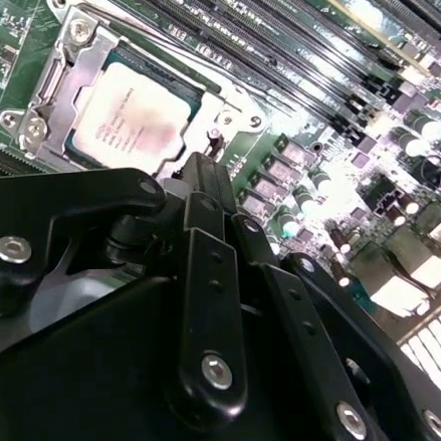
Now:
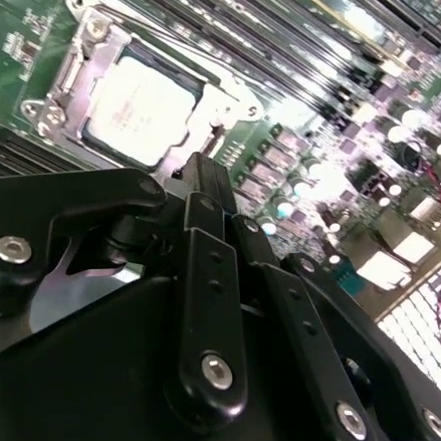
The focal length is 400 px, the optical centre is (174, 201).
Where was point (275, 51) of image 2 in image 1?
[281, 56]
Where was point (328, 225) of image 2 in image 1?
[338, 246]
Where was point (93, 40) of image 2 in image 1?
[78, 44]
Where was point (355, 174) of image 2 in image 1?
[367, 190]
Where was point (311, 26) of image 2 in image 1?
[322, 28]
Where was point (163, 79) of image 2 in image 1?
[156, 87]
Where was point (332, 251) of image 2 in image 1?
[341, 273]
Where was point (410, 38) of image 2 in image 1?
[432, 41]
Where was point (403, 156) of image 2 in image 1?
[422, 171]
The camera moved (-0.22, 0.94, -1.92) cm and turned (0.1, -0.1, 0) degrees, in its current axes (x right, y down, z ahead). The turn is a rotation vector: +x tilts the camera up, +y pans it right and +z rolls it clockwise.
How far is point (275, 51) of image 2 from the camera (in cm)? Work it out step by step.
Match in image 1: (281, 56)
Lens distortion: small
With the camera's turn undone = (281, 56) rotated by (-0.1, 0.1, 0) degrees = (282, 57)
Shift in x = 282 - 275 = 7 px, too small to triangulate
Estimated depth ≈ 18.3 cm
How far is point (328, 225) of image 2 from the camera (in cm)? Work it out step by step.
Match in image 1: (338, 246)
Lens distortion: small
With the camera's turn undone = (338, 246) rotated by (-0.1, 0.1, 0) degrees = (339, 247)
Shift in y = 247 - 225 = 22 px
Pixels from centre = 247 - 201 = 46 px
Depth = (focal length * move down - pixels from centre * move ahead) / shift = (400 * 0.94 - 46 * (-1.92)) / 22 = (376 - (-88.32)) / 22 = 464.32 / 22 = 21.1 cm
